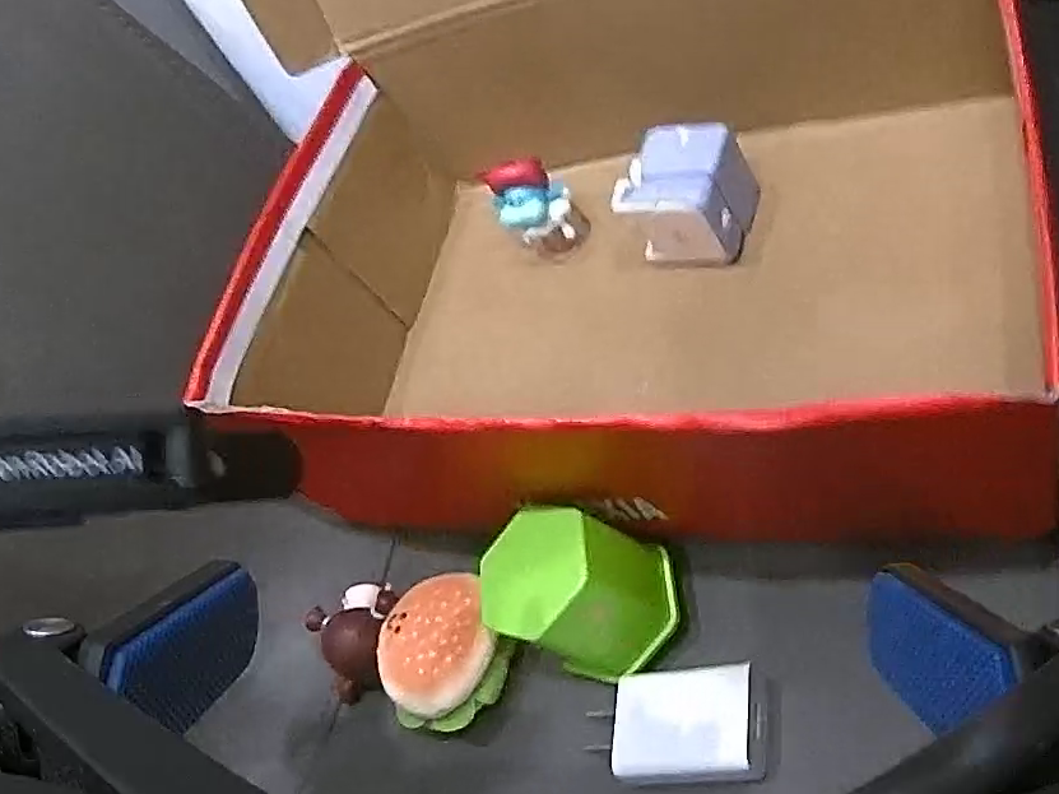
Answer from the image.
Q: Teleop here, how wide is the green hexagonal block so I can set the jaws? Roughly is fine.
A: 5 centimetres
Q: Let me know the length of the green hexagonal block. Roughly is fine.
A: 7 centimetres
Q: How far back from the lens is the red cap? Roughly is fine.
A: 36 centimetres
